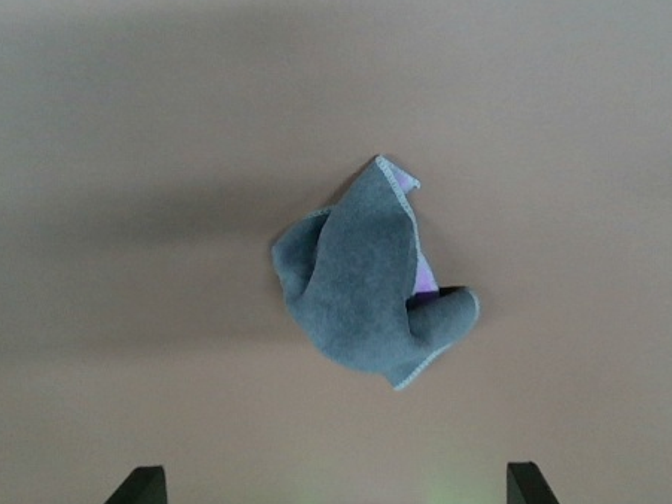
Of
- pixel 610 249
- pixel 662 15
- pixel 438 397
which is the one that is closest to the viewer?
pixel 662 15

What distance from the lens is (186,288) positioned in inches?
18.37

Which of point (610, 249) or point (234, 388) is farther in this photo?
point (234, 388)

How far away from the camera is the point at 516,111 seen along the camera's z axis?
0.382 meters

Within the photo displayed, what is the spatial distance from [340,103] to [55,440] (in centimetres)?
42.2

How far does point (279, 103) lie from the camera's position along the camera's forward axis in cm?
39.0

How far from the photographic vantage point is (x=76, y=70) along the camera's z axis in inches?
15.23

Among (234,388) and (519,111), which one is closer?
(519,111)

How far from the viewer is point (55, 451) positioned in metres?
0.566

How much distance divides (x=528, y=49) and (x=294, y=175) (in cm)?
17.8

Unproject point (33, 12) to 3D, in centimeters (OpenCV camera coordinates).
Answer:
(-18.7, -14.8, 37.1)

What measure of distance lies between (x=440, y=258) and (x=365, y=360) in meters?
0.105

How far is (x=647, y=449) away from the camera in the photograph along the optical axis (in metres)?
0.531

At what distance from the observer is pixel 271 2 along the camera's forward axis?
359 millimetres

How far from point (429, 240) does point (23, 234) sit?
307mm

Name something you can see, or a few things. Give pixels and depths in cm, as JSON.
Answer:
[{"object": "towel", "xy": [367, 293], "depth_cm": 39.5}]

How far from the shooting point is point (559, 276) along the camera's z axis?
0.444 metres

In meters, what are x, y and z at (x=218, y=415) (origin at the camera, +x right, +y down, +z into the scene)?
(-0.107, 0.149, 0.532)
